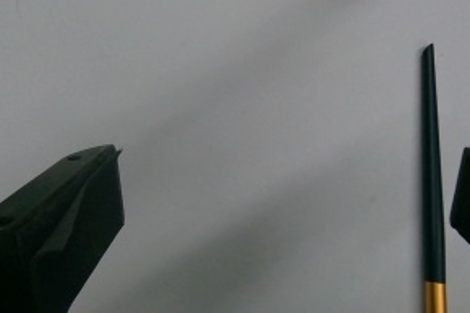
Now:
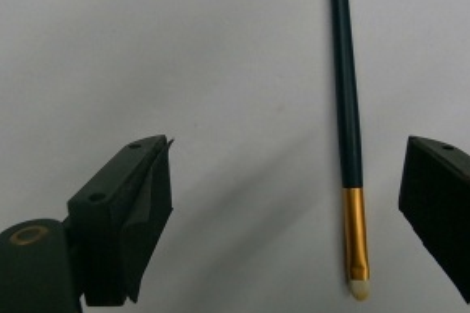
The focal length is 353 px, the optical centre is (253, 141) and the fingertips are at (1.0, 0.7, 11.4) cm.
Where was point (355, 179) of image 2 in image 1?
[438, 274]
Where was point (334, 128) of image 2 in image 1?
[420, 224]
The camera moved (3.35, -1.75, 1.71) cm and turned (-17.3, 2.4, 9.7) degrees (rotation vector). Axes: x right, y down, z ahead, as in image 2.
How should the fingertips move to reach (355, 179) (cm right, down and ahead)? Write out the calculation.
Same point in image 1: (438, 274)
Lens distortion: small
With the camera's turn undone = (438, 274) rotated by (17.3, -2.4, -9.7) degrees = (420, 132)
Parallax in x = 420 - 355 = 65 px
Pixels from centre = 420 - 253 = 167 px
Depth = (focal length × move right - pixels from centre × move ahead) / parallax = (353 × 3.35 - 167 × 1.71) / 65 = (1182.55 - 285.57) / 65 = 896.98 / 65 = 13.8 cm
Right of the camera = (x - centre x) × depth / focal length = (355 - 253) × 13.8 / 353 = 4.0 cm
Down from the camera = (y - centre y) × depth / focal length = (179 - 141) × 13.8 / 353 = 1.5 cm
From the fingertips = (right, down, depth) - fingertips = (4.0, 1.5, 13.8) - (1.0, 0.7, 11.4) = (3.0, 0.8, 2.4) cm
Between the fingers? no
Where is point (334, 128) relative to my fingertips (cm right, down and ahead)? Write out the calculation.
Same point in image 1: (420, 224)
Lens distortion: small
With the camera's turn undone = (420, 224) rotated by (17.3, -2.4, -9.7) degrees = (403, 89)
Parallax in x = 403 - 334 = 69 px
Pixels from centre = 403 - 253 = 150 px
Depth = (focal length × move right - pixels from centre × move ahead) / parallax = (353 × 3.35 - 150 × 1.71) / 69 = (1182.55 - 256.5) / 69 = 926.05 / 69 = 13.4 cm
Right of the camera = (x - centre x) × depth / focal length = (334 - 253) × 13.4 / 353 = 3.1 cm
Down from the camera = (y - centre y) × depth / focal length = (128 - 141) × 13.4 / 353 = -0.5 cm
From the fingertips = (right, down, depth) - fingertips = (3.1, -0.5, 13.4) - (1.0, 0.7, 11.4) = (2.1, -1.2, 2.0) cm
Between the fingers? no
